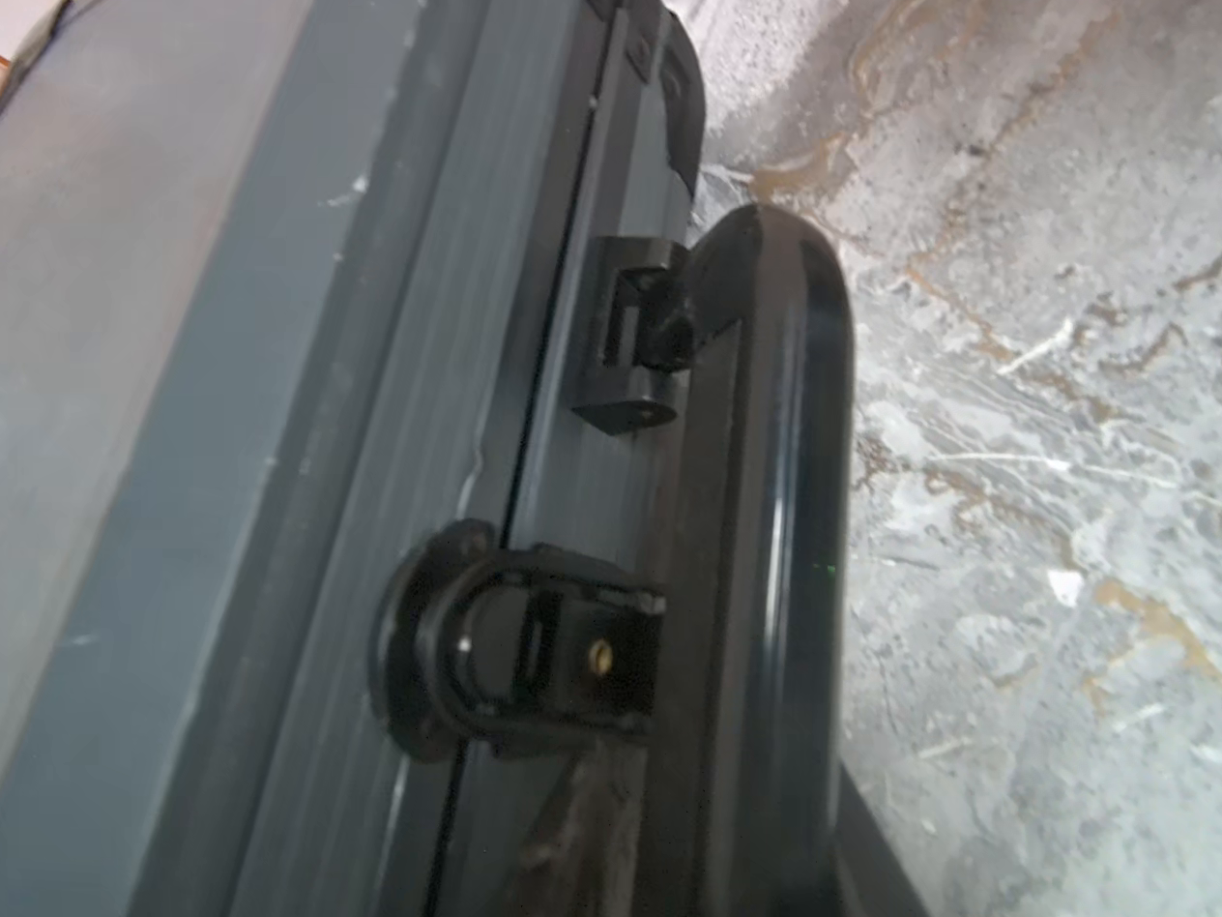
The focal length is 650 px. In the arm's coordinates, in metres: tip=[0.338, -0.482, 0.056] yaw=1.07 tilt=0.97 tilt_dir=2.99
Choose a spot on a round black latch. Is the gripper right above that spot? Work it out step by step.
Round black latch: at (515, 651)
Spot straight below the gripper: (798, 750)
Error right in the image ≈ -0.019 m
Error up in the image ≈ 0.014 m
Image right, in the arm's axes = (cos(yaw), sin(yaw)) = (cos(1.07), sin(1.07)) = (0.480, 0.877)
Image up, in the arm's axes = (-sin(yaw), cos(yaw)) = (-0.877, 0.480)
Move = error right × image right + error up × image up = -0.019 × (0.480, 0.877) + 0.014 × (-0.877, 0.480) = (-0.021, -0.010) m
Target = tip + move = (0.338, -0.482) + (-0.021, -0.010) = (0.317, -0.492) m
Length of the move = √((-0.021)² + (-0.010)²) = 0.023 m
Lined up (within 0.02 m)? 0.023 ≥ 0.02, so no
